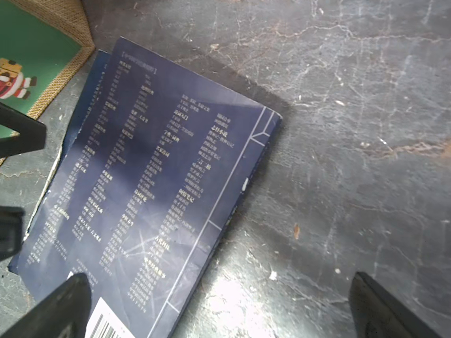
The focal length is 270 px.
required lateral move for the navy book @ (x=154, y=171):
left
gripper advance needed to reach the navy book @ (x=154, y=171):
8.0 cm
